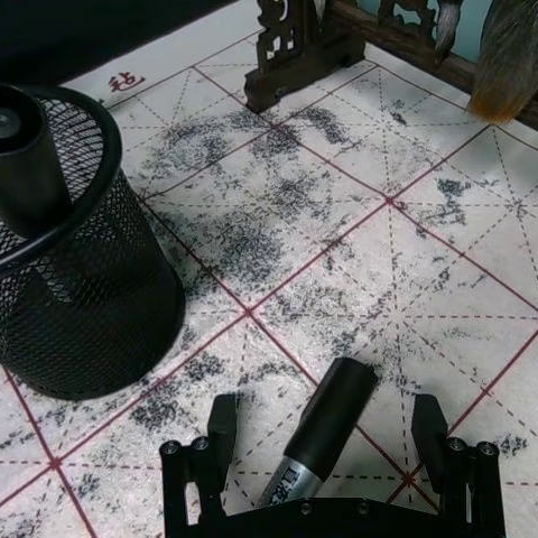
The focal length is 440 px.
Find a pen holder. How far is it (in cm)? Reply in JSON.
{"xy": [66, 290], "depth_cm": 14.5}
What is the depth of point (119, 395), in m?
0.195
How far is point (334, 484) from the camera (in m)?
0.171
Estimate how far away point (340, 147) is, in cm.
27.8
